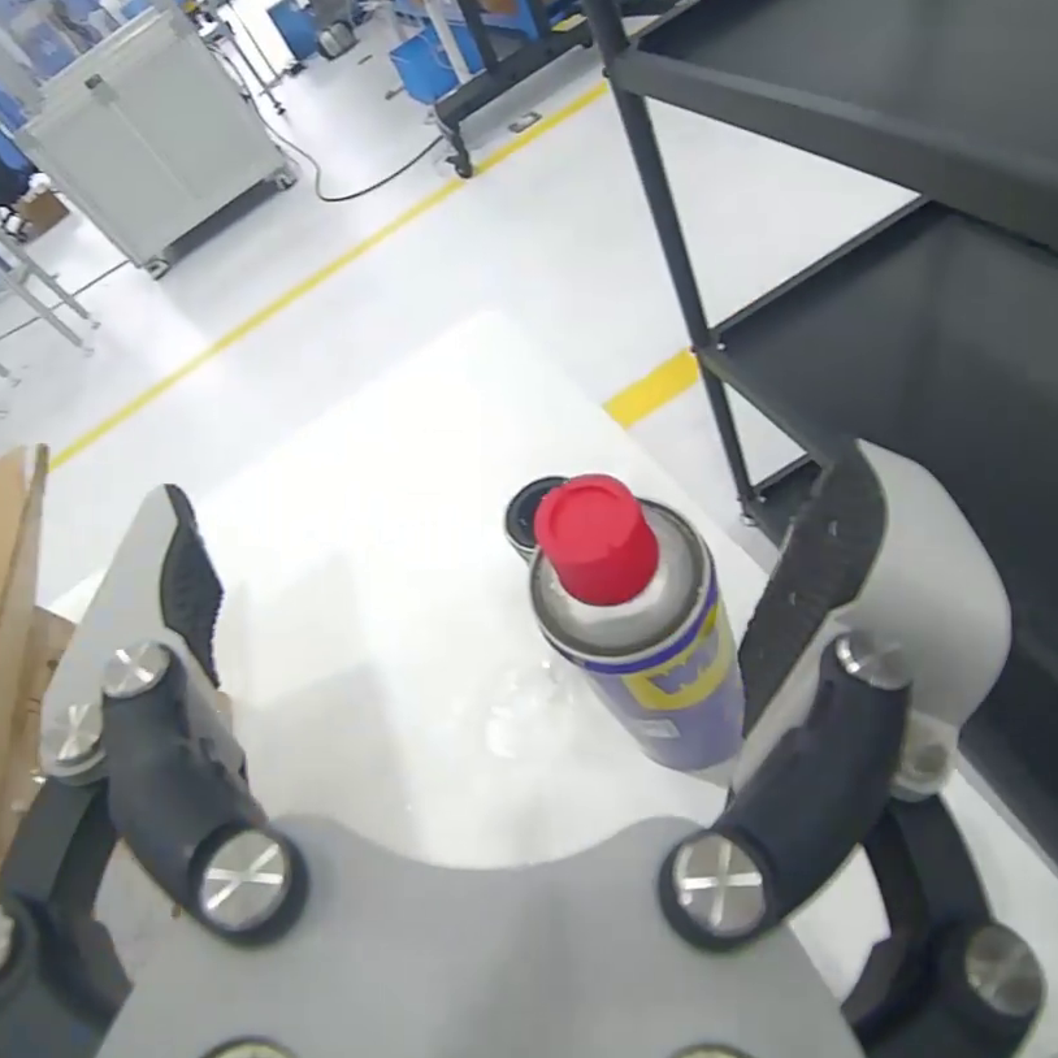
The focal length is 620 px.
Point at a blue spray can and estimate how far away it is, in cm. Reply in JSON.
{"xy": [624, 590], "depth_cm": 18.6}
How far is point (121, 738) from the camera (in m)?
0.071
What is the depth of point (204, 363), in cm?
237.8
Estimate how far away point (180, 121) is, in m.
2.931
